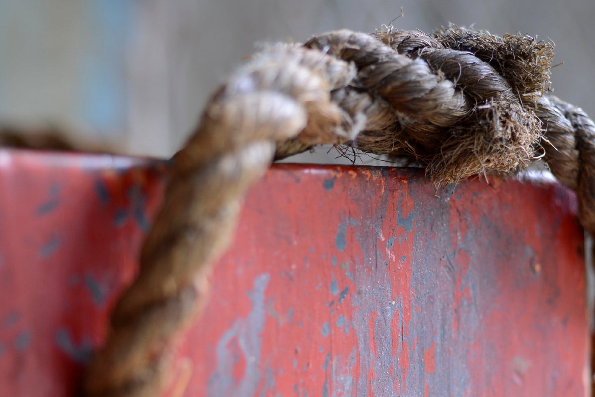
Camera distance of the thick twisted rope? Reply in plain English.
The range from the camera to the thick twisted rope is 317 millimeters.
